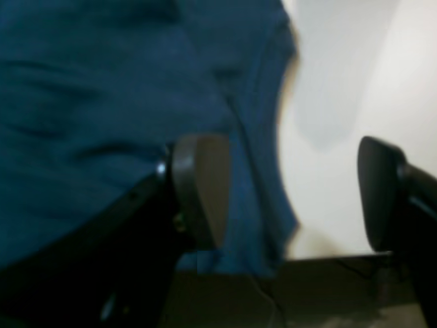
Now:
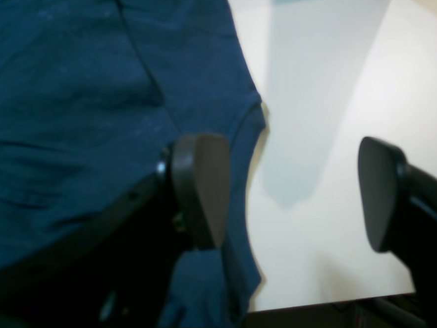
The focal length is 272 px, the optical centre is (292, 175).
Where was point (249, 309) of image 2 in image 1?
[286, 256]
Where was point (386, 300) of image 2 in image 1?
hidden
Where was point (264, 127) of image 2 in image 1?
[294, 53]
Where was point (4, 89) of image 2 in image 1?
[7, 2]
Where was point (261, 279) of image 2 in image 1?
[296, 224]
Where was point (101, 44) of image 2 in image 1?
out of view
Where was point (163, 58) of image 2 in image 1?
out of view
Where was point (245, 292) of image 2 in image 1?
[280, 235]
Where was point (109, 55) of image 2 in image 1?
out of view
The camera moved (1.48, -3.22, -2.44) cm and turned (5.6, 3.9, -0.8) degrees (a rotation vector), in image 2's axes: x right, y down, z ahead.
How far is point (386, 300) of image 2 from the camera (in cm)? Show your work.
Match in image 1: hidden, so can't triangulate
Depth by eye ~ 27.7 cm
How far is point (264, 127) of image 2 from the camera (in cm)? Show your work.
Match in image 1: (294, 53)
Lens distortion: small
With the camera's turn undone = (294, 53) rotated by (-5.6, -3.9, 0.8) degrees = (277, 83)
Shift in y = 83 - 127 = -44 px
Pixels from centre = 83 - 175 = -92 px
Depth = (focal length * move down - pixels from centre * move ahead) / shift = (272 * (-3.22) - (-92) * (-2.44)) / (-44) = (-875.84 - 224.48) / (-44) = -1100.32 / (-44) = 25.0 cm
